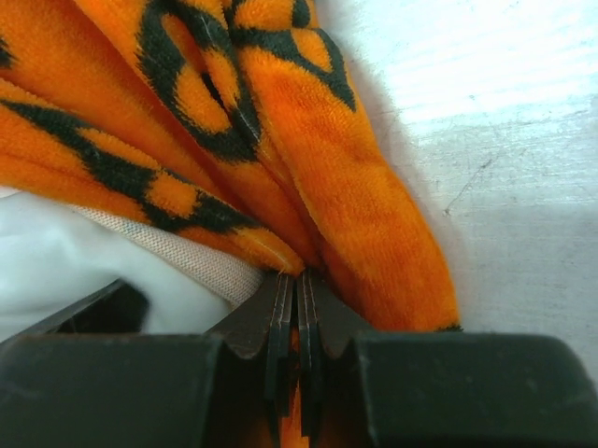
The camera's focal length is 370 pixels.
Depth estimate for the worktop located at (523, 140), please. Approx. 9.7 cm
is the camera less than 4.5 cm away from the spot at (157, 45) No
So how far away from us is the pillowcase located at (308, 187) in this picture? Approx. 11.1 cm
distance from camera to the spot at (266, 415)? Approx. 6.1 cm
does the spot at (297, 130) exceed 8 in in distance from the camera No
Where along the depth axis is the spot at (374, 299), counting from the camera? Approx. 11.1 cm
